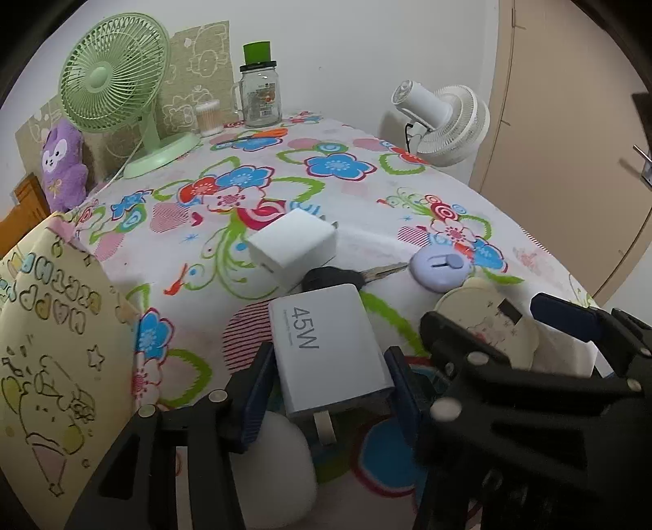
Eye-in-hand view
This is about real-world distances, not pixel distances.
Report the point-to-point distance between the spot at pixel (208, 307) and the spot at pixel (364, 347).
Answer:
roughly 10.2 centimeters
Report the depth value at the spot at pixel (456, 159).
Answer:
roughly 55.5 centimeters
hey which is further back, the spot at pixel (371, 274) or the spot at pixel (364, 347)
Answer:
the spot at pixel (371, 274)
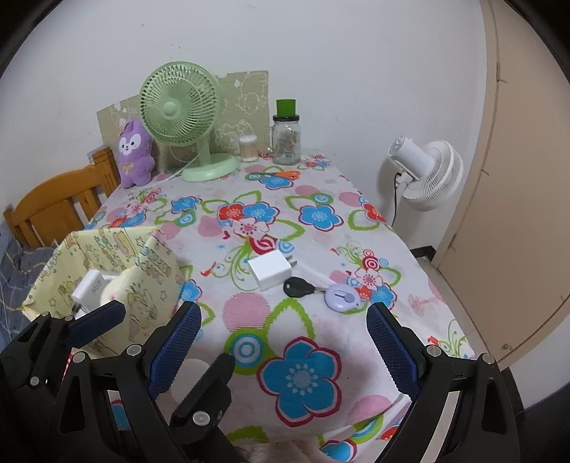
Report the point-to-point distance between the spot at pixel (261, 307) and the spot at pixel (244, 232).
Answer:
roughly 15.0 centimeters
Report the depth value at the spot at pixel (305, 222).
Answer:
roughly 38.0 centimeters
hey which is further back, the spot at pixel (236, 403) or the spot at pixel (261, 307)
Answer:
the spot at pixel (261, 307)
